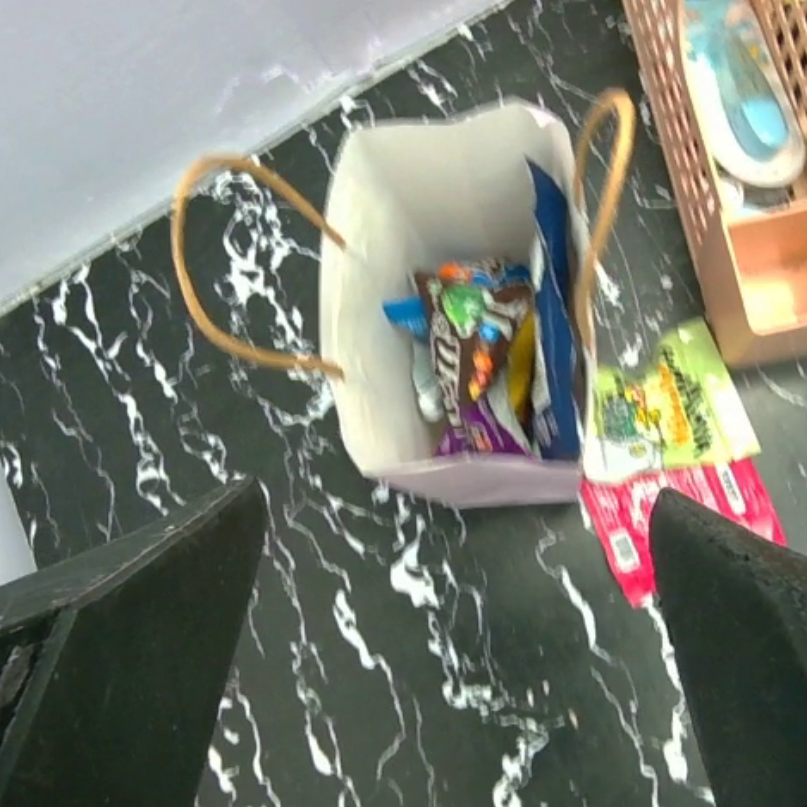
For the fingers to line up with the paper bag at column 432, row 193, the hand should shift 1.3 centimetres left.
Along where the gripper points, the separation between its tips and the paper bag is 20.8 centimetres.
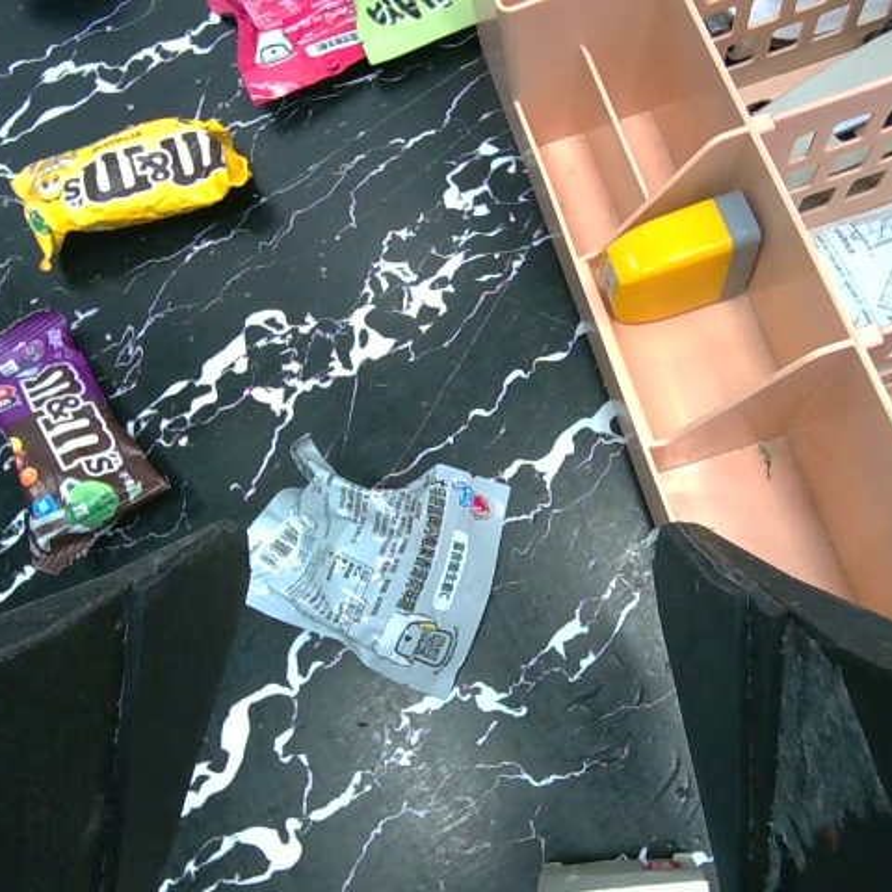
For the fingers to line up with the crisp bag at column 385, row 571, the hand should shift 3.1 centimetres left.
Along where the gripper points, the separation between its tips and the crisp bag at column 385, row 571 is 5.8 centimetres.
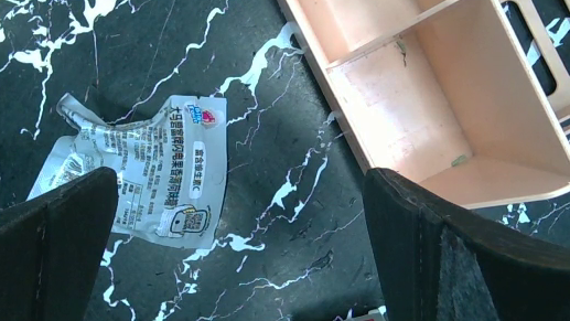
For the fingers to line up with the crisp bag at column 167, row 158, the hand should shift 4.1 centimetres left.
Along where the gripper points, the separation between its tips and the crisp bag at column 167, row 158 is 4.8 centimetres.
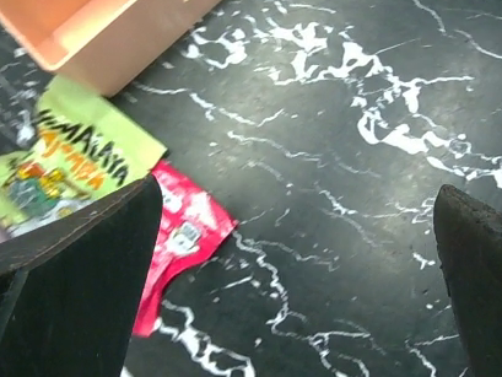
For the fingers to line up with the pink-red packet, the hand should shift 6.6 centimetres left.
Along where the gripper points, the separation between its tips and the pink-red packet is 7.4 centimetres.
